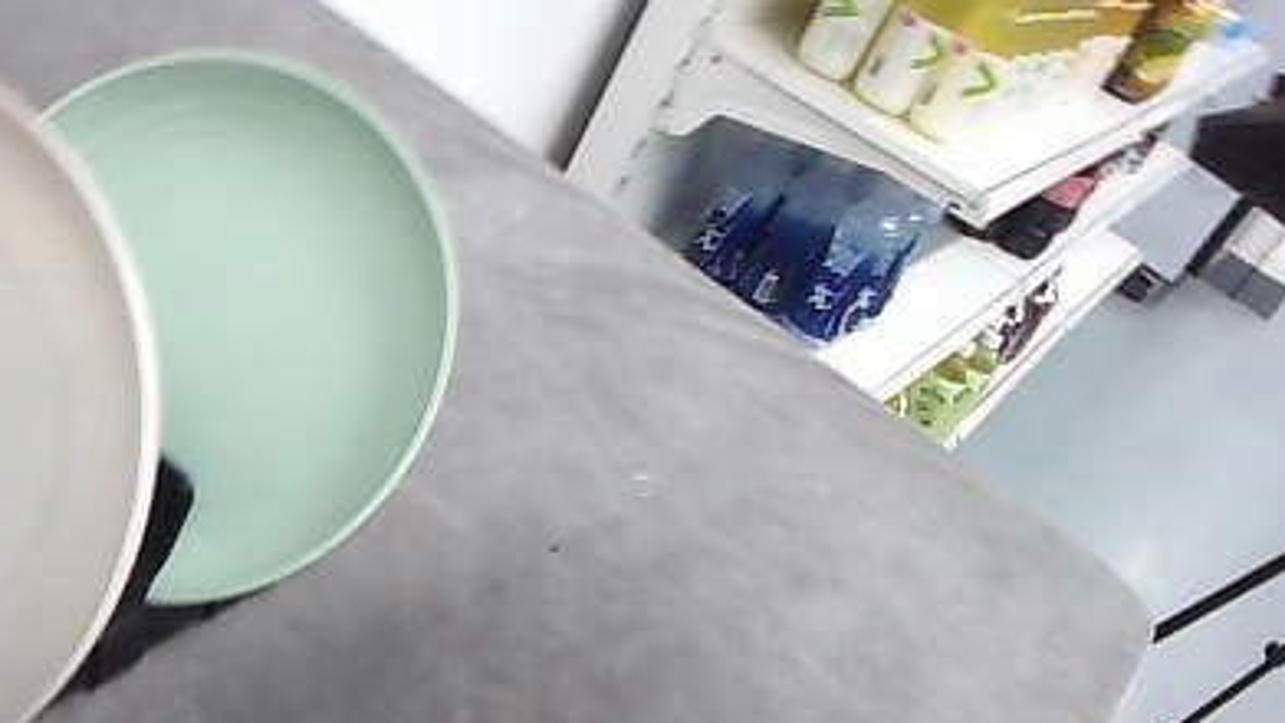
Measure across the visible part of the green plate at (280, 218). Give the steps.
True size ≈ 19.2 cm
Edge pixels: (220, 55), (328, 546)
Size in the image = √((328 − 220)² + (546 − 55)²) = 503 px
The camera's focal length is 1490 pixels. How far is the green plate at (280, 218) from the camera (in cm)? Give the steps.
Depth = focal length × true size / size in the image = 1490 × 19.2 / 503 = 56.9 cm
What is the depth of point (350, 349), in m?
0.549
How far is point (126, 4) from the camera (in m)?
1.010
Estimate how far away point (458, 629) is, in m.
0.627
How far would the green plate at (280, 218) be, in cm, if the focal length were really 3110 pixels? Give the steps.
Depth = focal length × true size / size in the image = 3110 × 19.2 / 503 = 118.7 cm
